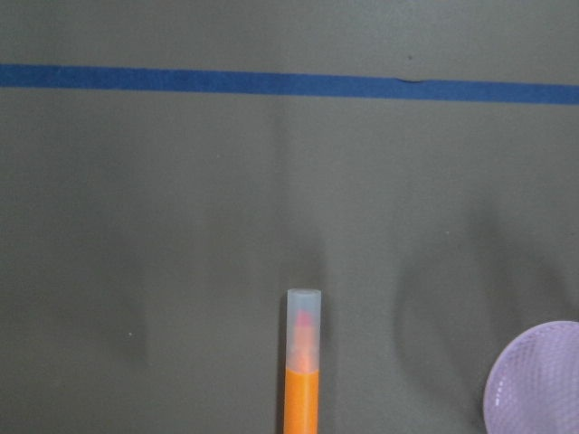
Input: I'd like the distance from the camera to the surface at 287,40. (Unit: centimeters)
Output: Looking through the camera, the surface at 287,40 is about 19.7cm away.
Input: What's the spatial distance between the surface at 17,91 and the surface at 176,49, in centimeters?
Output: A straight line from the surface at 17,91 to the surface at 176,49 would be 7.3cm long.
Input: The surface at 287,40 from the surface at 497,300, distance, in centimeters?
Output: The surface at 497,300 lies at a distance from the surface at 287,40 of about 16.4cm.
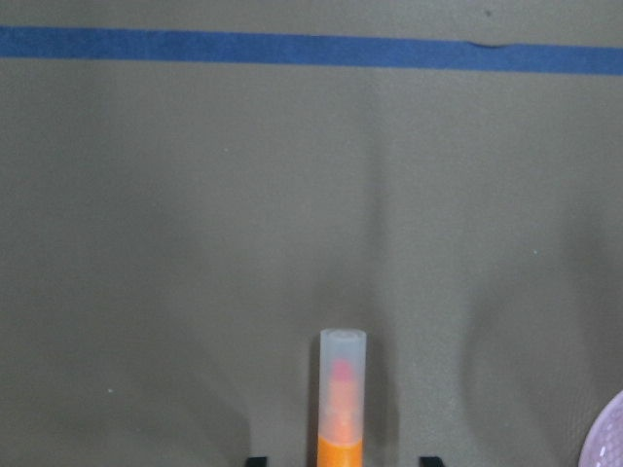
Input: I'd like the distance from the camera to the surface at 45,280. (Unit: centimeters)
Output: Looking through the camera, the surface at 45,280 is about 15.2cm away.
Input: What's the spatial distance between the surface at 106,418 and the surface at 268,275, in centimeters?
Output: A straight line from the surface at 106,418 to the surface at 268,275 would be 7.5cm long.
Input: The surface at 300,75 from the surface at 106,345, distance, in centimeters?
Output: The surface at 106,345 lies at a distance from the surface at 300,75 of about 11.4cm.
